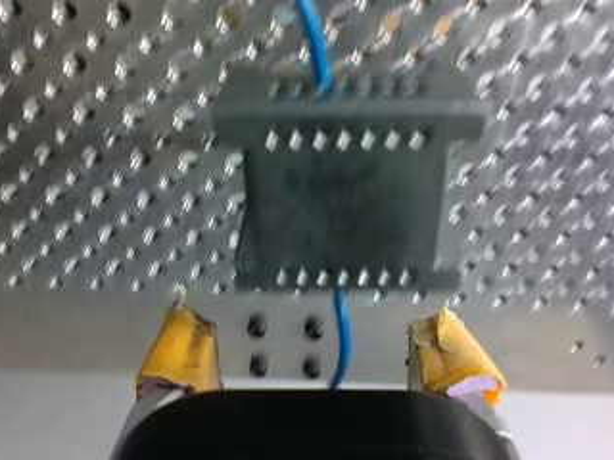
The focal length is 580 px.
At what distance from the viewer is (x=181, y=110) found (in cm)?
23.7

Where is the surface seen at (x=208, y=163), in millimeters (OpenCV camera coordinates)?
(-43, -29, 250)

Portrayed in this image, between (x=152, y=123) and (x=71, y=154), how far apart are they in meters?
0.039

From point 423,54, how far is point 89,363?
238mm

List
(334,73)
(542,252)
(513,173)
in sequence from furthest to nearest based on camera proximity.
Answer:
1. (542,252)
2. (513,173)
3. (334,73)

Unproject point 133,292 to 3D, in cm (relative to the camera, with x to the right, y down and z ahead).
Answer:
(-8.8, 3.2, 29.1)

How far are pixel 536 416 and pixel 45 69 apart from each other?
12.40 inches

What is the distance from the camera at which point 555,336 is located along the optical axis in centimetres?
30.4

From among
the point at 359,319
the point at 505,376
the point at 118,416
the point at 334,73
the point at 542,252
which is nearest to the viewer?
the point at 334,73

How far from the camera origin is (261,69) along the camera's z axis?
0.749 feet

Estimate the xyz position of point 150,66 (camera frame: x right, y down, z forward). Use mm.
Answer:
(-61, -64, 227)

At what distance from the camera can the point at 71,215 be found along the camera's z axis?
0.266 m

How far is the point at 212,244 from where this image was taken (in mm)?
274

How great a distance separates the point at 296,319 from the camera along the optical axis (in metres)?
0.300

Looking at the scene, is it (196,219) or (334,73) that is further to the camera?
(196,219)

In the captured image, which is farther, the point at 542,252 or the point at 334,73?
the point at 542,252

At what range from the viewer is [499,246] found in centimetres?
27.4

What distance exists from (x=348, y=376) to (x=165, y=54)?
7.70 inches

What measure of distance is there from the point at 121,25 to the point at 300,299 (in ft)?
0.491

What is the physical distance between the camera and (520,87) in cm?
23.1

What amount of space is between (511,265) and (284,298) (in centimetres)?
11.3

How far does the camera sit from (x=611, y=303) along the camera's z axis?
29.1 centimetres

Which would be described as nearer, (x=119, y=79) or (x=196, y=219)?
(x=119, y=79)
